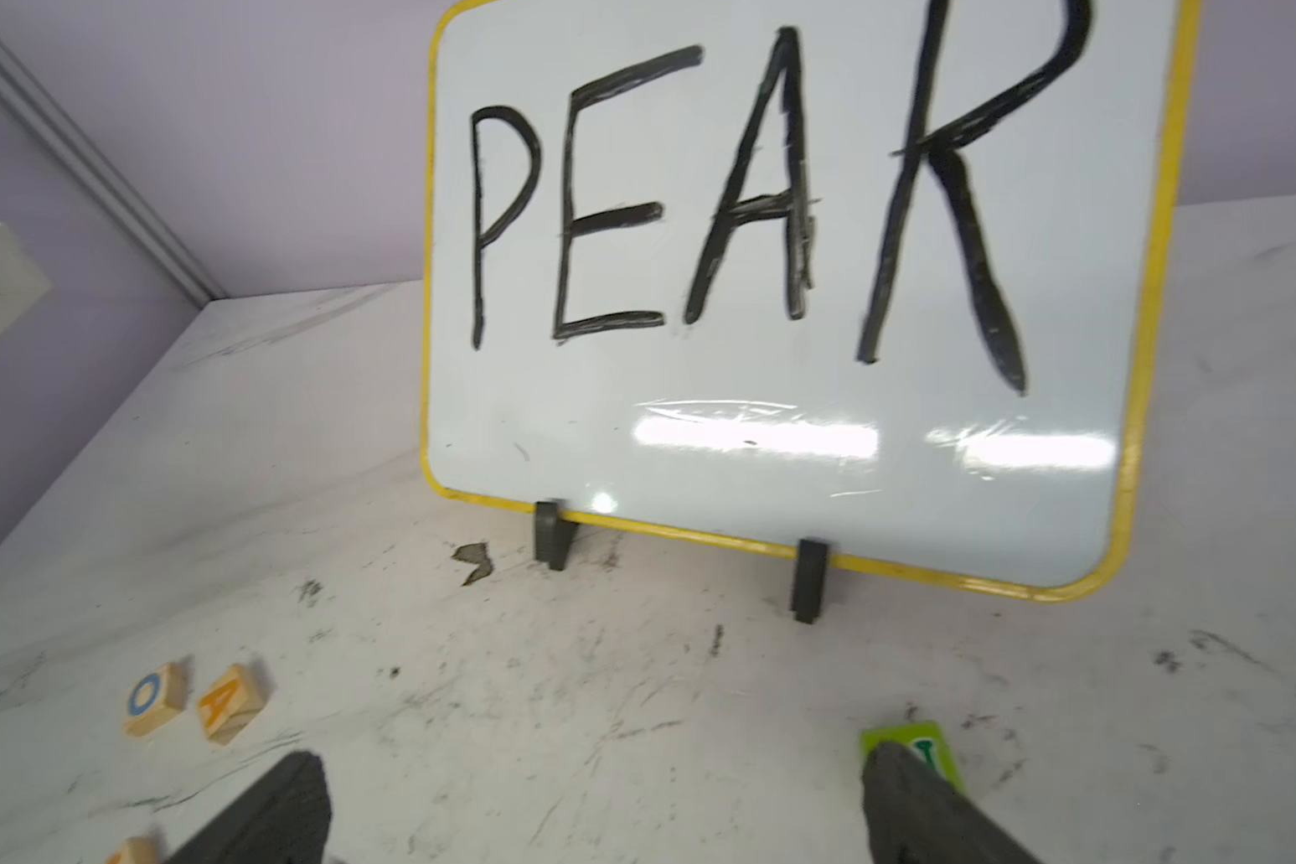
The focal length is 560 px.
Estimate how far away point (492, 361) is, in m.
0.34
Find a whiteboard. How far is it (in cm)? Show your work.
Position in the image: (673, 375)
Edge pixels: (427, 263), (1160, 283)
Size in the image = √((1160 − 427)² + (283 − 263)²) = 733 px
Actual size ≈ 34.8 cm
Distance from the camera = focal length × actual size / size in the image = 560 × 34.8 / 733 = 26.6 cm
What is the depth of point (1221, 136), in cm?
32.0
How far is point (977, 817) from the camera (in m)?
0.07
